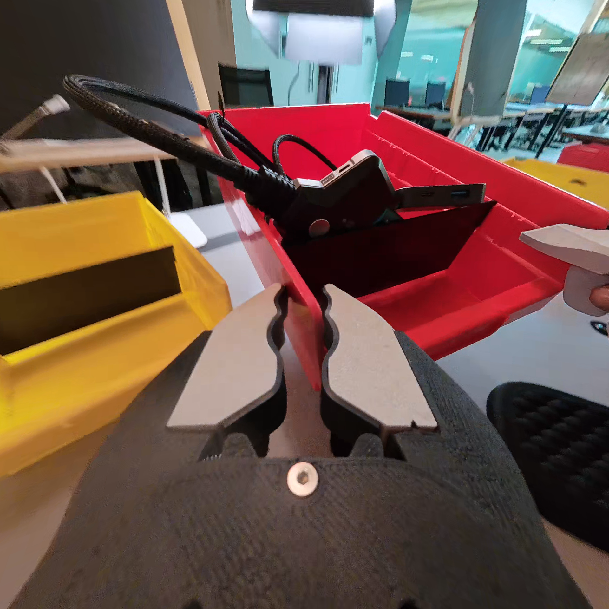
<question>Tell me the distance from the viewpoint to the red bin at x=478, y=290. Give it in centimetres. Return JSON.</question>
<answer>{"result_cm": 24.1}</answer>
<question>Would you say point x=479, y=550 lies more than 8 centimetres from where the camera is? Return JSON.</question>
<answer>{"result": false}</answer>
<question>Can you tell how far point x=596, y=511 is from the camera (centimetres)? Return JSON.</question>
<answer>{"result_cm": 18.6}</answer>
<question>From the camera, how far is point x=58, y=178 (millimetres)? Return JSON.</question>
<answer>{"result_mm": 2742}</answer>
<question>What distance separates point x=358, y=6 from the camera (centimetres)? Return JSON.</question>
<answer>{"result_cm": 36.0}</answer>
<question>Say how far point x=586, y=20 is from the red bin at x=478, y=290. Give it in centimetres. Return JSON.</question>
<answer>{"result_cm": 773.2}</answer>
